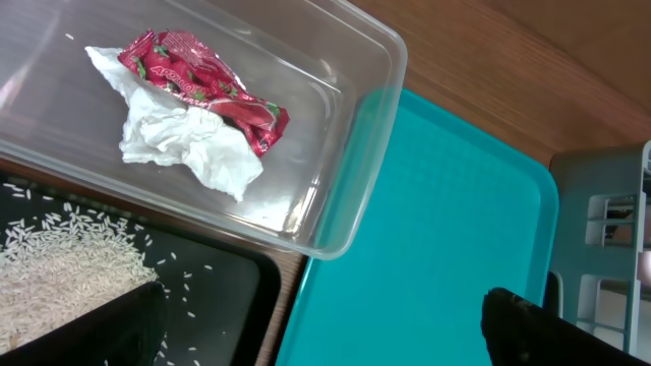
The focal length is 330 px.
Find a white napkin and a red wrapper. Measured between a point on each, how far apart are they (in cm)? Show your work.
White napkin: at (175, 133), depth ≈ 25.5 cm
Red wrapper: at (166, 57), depth ≈ 25.2 cm
Gap across the image ≈ 5.8 cm
Depth gap = 25.5 − 25.2 = 0.3 cm
Distance = √(gap across the image² + depth gap²) = √(5.8² + 0.3²) = 5.8 cm
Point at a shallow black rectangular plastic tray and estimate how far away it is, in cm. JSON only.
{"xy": [231, 296], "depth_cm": 29.2}
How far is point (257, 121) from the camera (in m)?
0.29
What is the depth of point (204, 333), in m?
0.28
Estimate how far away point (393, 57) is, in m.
0.26
